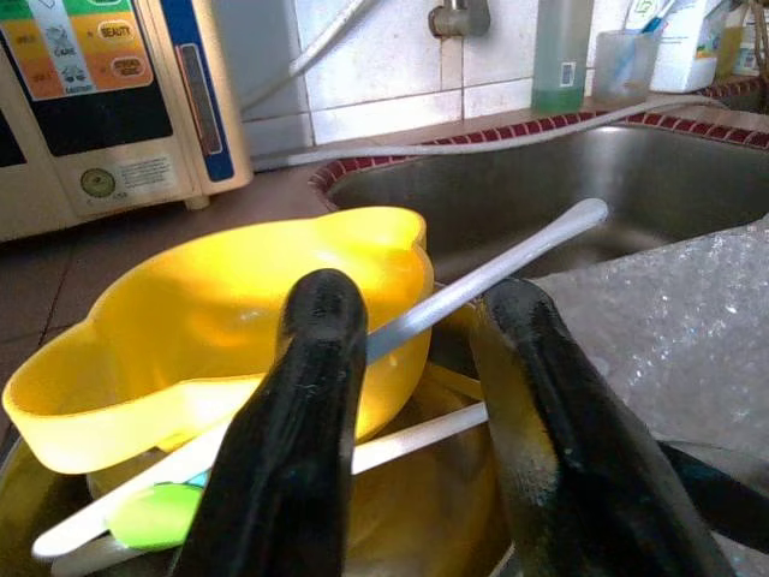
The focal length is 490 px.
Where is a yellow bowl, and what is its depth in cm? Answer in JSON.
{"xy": [172, 349], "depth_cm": 17.9}
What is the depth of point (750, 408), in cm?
13.6
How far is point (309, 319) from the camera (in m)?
0.087
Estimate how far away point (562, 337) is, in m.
0.079
